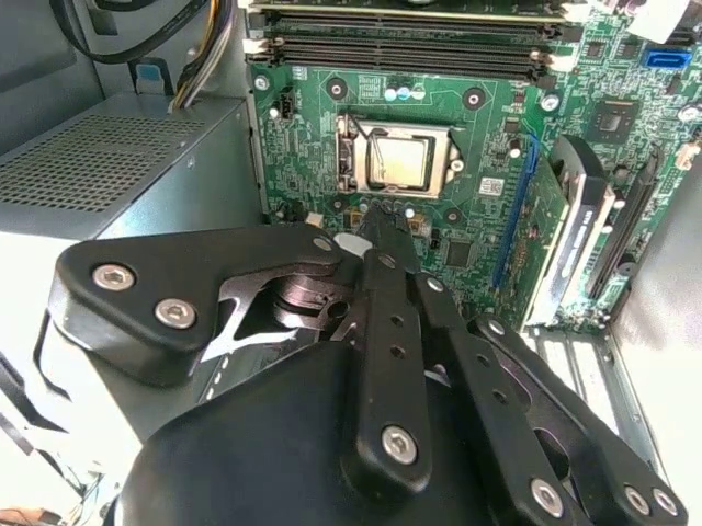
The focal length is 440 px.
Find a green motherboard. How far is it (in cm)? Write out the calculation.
Location: (459, 93)
Edge pixels: (260, 164), (689, 166)
Size in the image = √((689 - 260)² + (166 - 164)²) = 429 px
True size ≈ 24.4 cm
Depth = focal length × true size / size in the image = 440 × 24.4 / 429 = 25.0 cm
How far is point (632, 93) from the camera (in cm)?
21.5
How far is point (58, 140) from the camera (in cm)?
22.0
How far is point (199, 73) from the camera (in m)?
0.236
